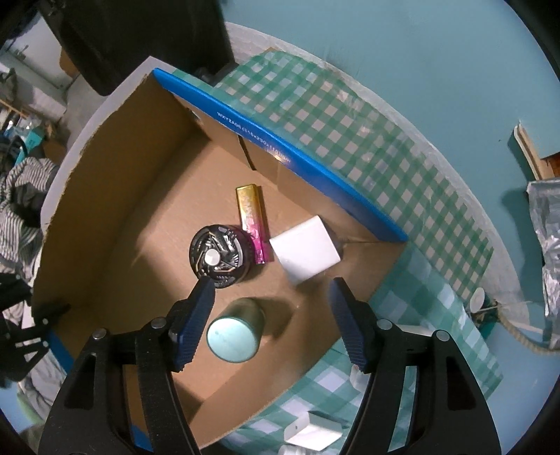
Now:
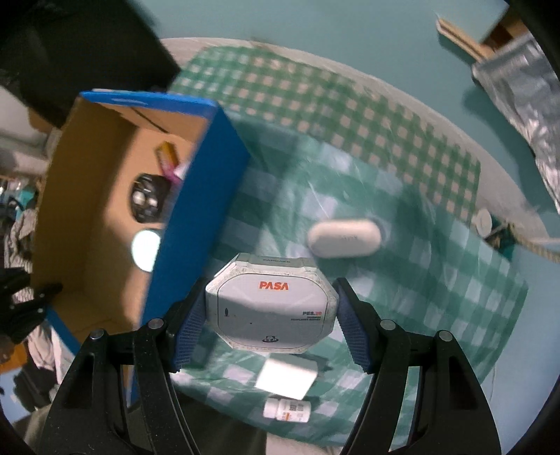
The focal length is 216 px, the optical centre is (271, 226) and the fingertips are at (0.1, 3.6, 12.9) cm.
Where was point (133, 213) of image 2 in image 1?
[193, 263]
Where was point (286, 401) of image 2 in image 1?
[302, 449]
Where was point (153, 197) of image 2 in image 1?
[231, 263]
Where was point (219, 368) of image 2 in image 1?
[251, 421]
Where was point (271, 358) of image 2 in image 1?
[299, 418]
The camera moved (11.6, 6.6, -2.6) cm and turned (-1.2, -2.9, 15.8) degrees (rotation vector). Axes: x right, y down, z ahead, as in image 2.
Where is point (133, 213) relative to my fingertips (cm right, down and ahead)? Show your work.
Match in image 1: (193, 263)
Lens distortion: too large to triangulate
Estimated depth ≈ 21.7 cm
Right of the camera ≈ -16.2 cm
Down from the camera ≈ -1.6 cm
From the fingertips = (right, down, depth) − fingertips = (-16.2, -1.6, 21.7) − (0.1, 3.6, 12.9) = (-16.3, -5.2, 8.8) cm
Would closing now pinch that exact spot? no
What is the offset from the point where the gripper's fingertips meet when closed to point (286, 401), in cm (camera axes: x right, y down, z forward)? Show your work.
Match in image 1: (302, 449)
Lens distortion: too large to triangulate
Estimated depth ≈ 20.4 cm
Right of the camera ≈ 1.9 cm
Down from the camera ≈ 21.8 cm
From the fingertips = (right, down, depth) − fingertips = (1.9, 21.8, 20.4) − (0.1, 3.6, 12.9) = (1.8, 18.2, 7.5) cm
Would closing now pinch that exact spot? no
